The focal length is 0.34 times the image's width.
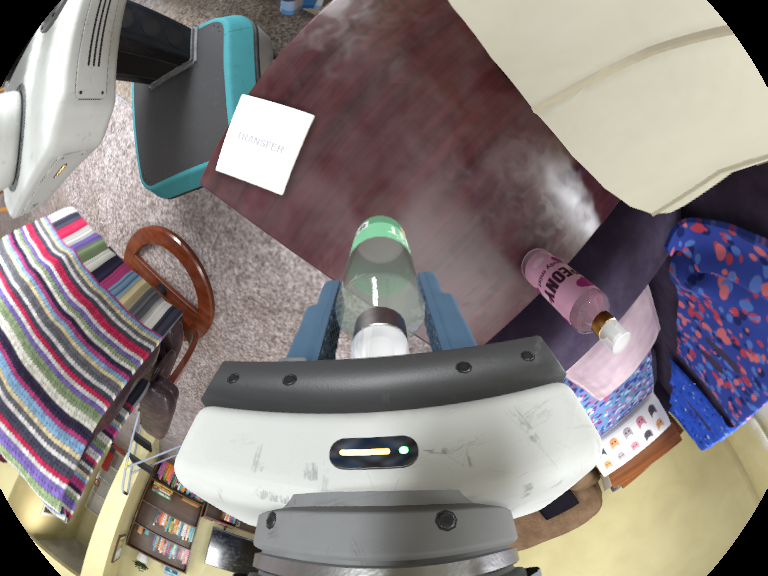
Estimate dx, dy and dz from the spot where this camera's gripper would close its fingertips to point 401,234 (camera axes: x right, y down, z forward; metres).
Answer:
(0.016, -0.044, 0.043)

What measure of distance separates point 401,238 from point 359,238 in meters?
0.03

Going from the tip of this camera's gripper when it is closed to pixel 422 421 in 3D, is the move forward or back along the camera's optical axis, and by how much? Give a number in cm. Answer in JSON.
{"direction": "back", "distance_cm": 11.0}

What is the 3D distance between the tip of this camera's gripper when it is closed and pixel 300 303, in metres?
0.90

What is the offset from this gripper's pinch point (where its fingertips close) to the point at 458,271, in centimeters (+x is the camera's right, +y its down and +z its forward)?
(9.5, -2.2, 15.1)

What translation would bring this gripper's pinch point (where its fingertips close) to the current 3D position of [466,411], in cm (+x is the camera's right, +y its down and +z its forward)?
(2.2, 2.8, -10.9)

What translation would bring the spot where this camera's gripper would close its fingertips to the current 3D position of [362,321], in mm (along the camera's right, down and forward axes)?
(-7, 14, -50)

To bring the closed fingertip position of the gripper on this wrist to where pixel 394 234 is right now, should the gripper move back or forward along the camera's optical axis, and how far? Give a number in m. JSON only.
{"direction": "forward", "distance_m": 0.026}

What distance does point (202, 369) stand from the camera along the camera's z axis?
47.10 inches

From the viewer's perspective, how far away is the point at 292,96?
0.699 ft

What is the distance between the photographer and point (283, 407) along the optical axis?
0.06m

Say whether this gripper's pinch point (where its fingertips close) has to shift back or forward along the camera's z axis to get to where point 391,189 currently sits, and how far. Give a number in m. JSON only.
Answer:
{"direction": "forward", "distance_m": 0.104}

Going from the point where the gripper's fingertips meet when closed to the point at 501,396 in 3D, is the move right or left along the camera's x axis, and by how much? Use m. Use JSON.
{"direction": "right", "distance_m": 0.032}

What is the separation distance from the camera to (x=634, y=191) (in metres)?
0.10

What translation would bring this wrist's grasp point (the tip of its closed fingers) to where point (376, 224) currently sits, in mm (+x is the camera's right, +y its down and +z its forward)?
(-4, -53, 44)

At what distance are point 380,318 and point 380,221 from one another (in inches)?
4.95

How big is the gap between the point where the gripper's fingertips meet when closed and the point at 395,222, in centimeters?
9.1

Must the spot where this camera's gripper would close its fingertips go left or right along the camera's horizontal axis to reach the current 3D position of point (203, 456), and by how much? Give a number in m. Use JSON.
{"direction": "left", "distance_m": 0.042}

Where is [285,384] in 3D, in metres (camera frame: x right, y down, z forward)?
(-0.029, 0.028, 0.068)

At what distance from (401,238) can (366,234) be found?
0.03 metres
